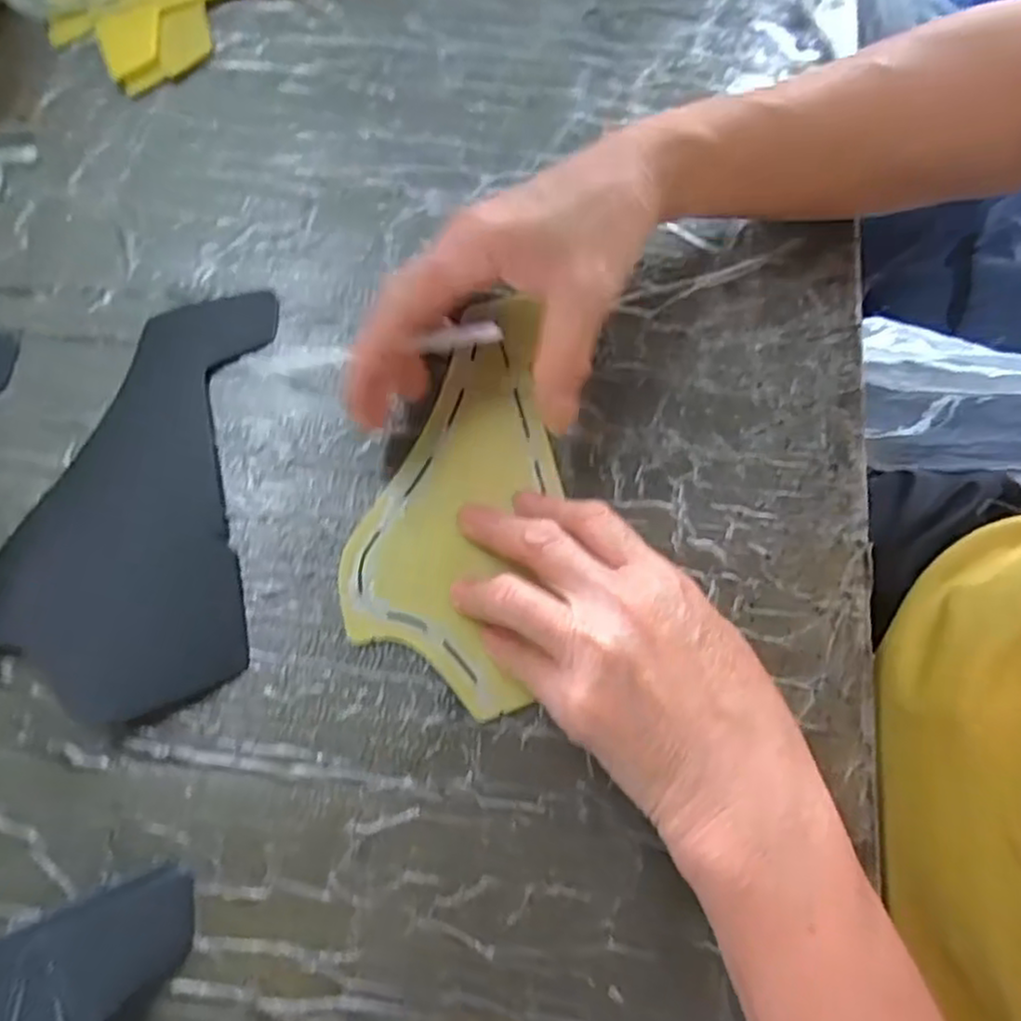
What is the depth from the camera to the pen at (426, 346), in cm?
28.8
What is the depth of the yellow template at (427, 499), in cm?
31.2
